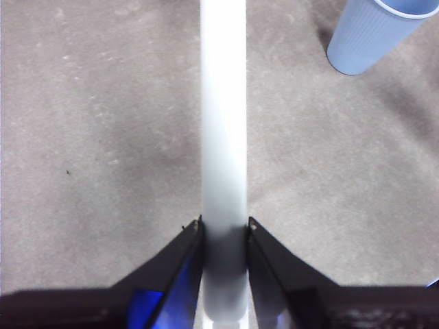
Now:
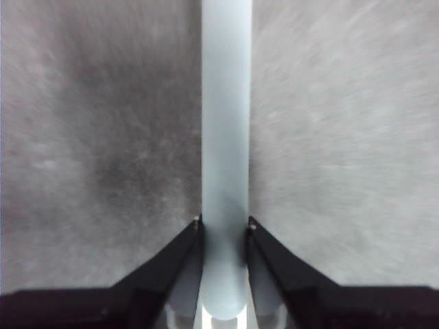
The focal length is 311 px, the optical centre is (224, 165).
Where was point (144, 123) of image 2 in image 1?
[160, 132]
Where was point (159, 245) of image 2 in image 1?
[182, 193]
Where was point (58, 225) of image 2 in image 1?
[125, 192]
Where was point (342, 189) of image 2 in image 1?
[284, 146]
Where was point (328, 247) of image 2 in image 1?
[282, 179]
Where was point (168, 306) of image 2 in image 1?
on the gripper
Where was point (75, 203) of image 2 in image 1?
[132, 179]
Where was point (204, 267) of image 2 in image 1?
moved
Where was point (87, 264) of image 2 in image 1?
[145, 209]
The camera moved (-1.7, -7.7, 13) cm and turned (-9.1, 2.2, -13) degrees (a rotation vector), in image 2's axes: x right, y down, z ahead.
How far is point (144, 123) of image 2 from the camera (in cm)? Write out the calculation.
Match in image 1: (160, 132)
Lens distortion: small
Corrected for the turn = (160, 132) rotated by (9.1, -2.2, 13) degrees = (160, 65)
Disparity in y = 65 - 123 = -58 px
Pixels from centre = 65 - 165 = -100 px
Depth = (focal length × move down - pixels from centre × move ahead) / disparity = (311 × (-7.7) - (-100) × 13) / (-58) = (-2394.7 - (-1300)) / (-58) = -1094.7 / (-58) = 18.9 cm
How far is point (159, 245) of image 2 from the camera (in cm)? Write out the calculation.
Match in image 1: (182, 193)
Lens distortion: small
Corrected for the turn = (182, 193) rotated by (9.1, -2.2, 13) degrees = (170, 132)
Disparity in y = 132 - 245 = -113 px
Pixels from centre = 132 - 165 = -33 px
Depth = (focal length × move down - pixels from centre × move ahead) / disparity = (311 × (-7.7) - (-33) × 13) / (-113) = (-2394.7 - (-429)) / (-113) = -1965.7 / (-113) = 17.4 cm
